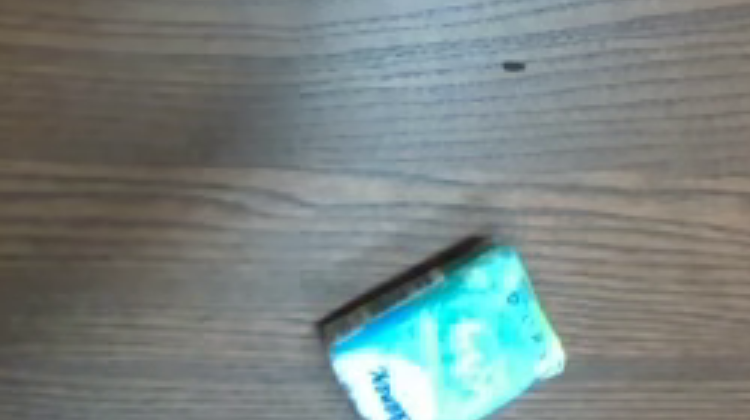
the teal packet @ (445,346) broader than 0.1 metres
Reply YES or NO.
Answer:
NO
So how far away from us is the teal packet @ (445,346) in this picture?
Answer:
about 34.1 centimetres
